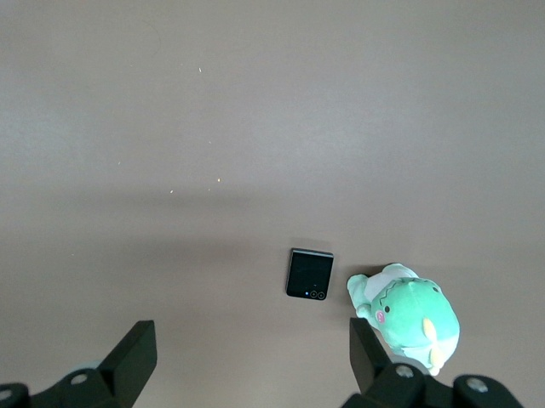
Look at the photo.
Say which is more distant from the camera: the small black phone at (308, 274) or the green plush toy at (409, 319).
Probably the small black phone.

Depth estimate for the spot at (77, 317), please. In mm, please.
It's about 577 millimetres away.

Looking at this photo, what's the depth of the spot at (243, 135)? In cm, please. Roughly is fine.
Its depth is about 54 centimetres.

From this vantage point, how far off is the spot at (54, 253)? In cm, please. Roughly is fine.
About 56 centimetres.

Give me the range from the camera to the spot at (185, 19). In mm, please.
I'd say 515 millimetres.

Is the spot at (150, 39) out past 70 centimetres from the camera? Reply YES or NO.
NO

